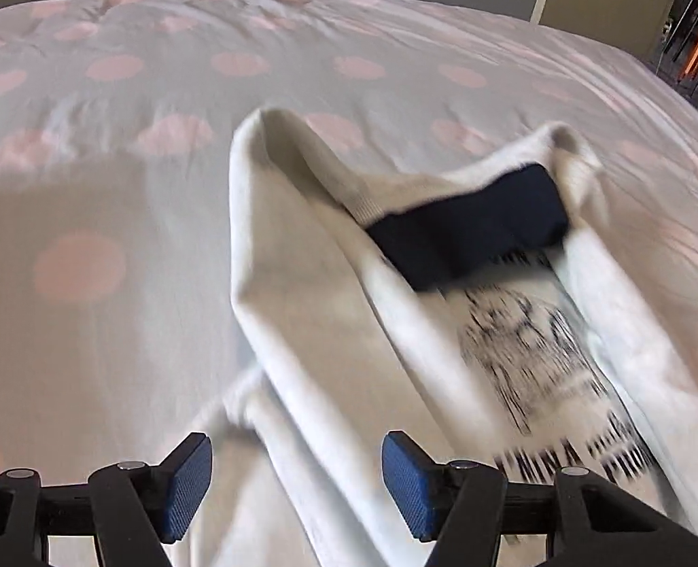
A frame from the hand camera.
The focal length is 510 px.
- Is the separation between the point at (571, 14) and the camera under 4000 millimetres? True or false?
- True
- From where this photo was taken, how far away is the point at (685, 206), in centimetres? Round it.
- 54 centimetres
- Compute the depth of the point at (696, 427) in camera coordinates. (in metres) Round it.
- 0.26 metres
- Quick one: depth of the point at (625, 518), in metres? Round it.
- 0.08 metres
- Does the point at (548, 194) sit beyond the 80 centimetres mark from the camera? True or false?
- False
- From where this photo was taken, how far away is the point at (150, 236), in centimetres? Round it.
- 35 centimetres
